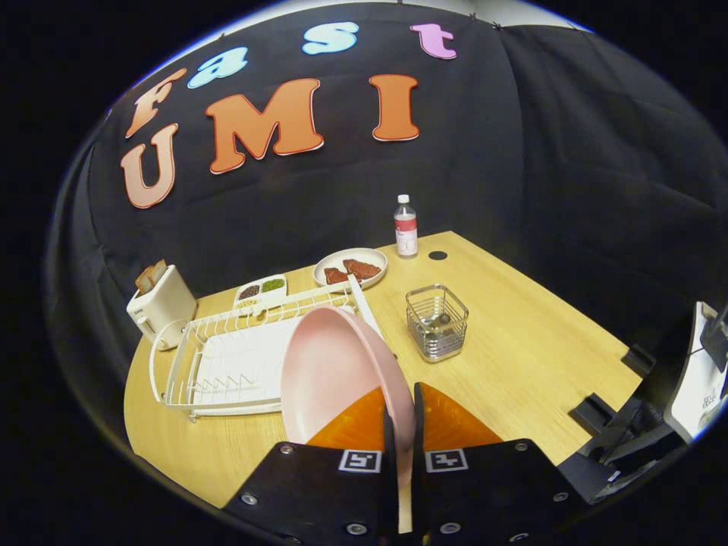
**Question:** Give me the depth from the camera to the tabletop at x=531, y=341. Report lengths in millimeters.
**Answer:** About 326 mm

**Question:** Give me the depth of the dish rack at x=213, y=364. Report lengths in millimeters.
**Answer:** About 398 mm

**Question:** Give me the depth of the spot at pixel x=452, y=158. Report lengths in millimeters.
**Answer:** About 718 mm

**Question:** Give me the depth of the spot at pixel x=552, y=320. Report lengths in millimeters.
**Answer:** About 355 mm

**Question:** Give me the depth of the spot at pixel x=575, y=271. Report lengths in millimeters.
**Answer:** About 651 mm

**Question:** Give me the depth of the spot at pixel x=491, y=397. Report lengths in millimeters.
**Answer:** About 255 mm

